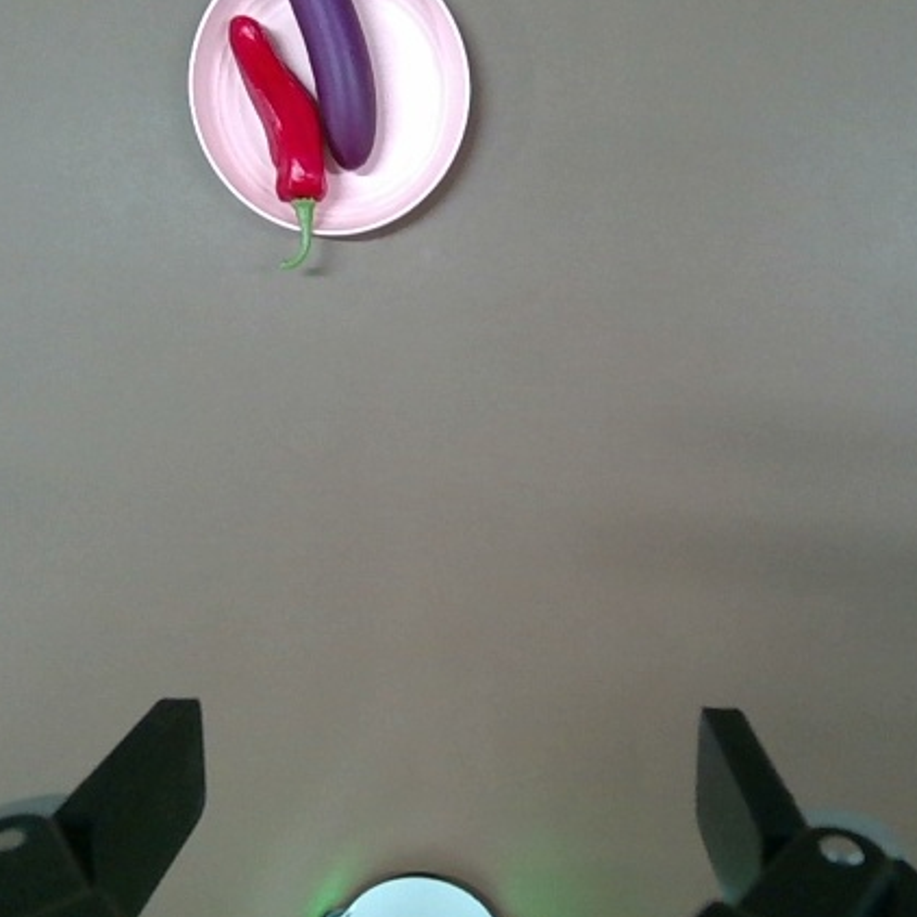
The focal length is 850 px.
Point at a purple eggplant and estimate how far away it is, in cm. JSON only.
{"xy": [346, 85], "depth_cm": 56.3}
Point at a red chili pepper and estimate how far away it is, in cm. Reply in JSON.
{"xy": [287, 111], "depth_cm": 57.2}
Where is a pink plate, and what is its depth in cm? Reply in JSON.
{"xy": [407, 24], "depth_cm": 58.7}
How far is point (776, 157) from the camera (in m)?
0.605
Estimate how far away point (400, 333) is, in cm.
63.8
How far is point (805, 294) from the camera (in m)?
0.622
